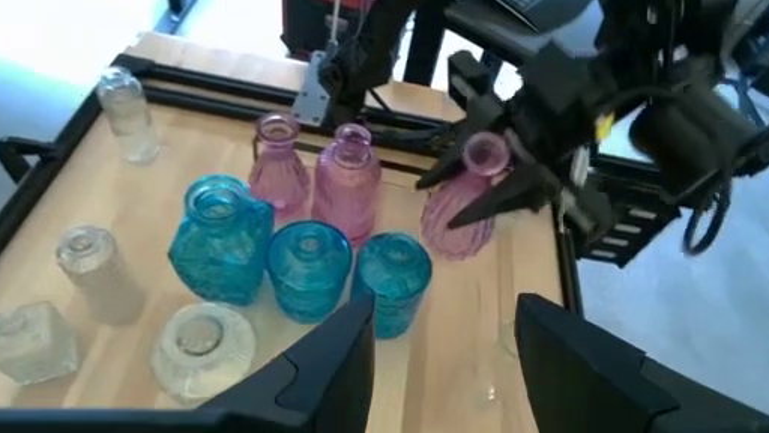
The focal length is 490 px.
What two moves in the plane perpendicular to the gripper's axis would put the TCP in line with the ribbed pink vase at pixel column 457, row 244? 1.4in to the right, 3.7in down
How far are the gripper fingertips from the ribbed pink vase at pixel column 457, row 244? 11.4in
